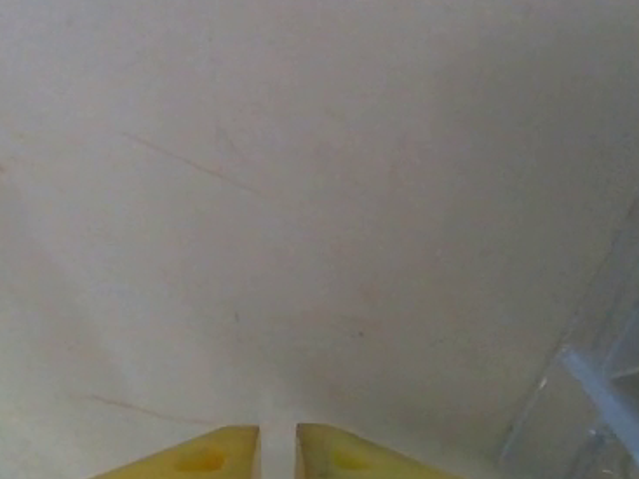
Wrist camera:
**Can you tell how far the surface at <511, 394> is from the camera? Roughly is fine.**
About 10 cm.

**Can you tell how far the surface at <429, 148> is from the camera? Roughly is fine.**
About 10 cm.

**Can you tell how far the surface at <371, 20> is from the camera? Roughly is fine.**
About 10 cm.

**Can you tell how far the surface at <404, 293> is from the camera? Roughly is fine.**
About 10 cm.

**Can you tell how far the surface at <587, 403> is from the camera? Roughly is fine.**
About 10 cm.

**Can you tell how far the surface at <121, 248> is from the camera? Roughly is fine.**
About 12 cm.

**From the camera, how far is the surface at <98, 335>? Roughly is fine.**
About 12 cm.

